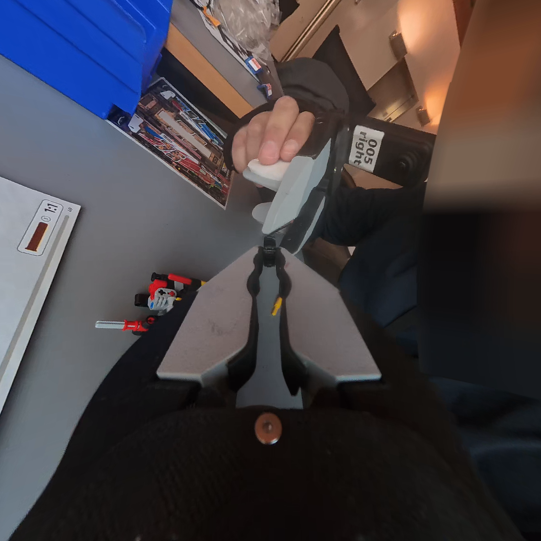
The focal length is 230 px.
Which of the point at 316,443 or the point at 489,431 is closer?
the point at 316,443

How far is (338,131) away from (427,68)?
6126 mm

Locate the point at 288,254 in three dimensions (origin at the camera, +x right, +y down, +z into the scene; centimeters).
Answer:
(1.0, -0.8, 12.2)

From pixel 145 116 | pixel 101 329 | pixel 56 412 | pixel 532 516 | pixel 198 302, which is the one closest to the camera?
pixel 198 302

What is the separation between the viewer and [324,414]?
0.052 meters

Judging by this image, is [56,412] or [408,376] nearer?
[408,376]

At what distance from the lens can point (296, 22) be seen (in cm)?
423.1

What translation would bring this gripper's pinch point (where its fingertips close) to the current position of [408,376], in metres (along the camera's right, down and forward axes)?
(0.039, 0.045, -0.088)

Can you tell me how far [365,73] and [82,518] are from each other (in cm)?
620.6

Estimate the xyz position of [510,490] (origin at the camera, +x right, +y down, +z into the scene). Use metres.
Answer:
(0.203, 0.186, 0.192)

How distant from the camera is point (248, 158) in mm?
222

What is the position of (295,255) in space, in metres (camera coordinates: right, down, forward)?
(0.047, -0.028, 0.421)

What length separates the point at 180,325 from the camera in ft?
0.260

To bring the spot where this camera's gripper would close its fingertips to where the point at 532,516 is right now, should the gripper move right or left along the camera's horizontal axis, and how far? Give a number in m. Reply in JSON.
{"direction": "right", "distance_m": 0.210}

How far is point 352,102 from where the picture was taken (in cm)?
113.3

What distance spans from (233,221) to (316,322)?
0.270 m

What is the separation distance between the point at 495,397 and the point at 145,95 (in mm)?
542

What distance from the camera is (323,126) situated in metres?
0.171

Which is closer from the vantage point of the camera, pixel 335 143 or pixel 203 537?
pixel 203 537

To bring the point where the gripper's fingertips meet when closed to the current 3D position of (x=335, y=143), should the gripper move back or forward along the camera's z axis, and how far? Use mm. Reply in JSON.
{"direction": "forward", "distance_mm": 43}

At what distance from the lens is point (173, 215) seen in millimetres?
249

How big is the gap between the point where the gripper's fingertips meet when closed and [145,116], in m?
0.281

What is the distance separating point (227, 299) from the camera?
0.091 meters

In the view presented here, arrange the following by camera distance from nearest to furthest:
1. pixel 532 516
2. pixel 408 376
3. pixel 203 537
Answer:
1. pixel 203 537
2. pixel 408 376
3. pixel 532 516

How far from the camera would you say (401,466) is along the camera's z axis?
45mm

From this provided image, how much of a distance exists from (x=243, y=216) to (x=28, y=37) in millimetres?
251

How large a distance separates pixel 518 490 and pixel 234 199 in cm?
42.8
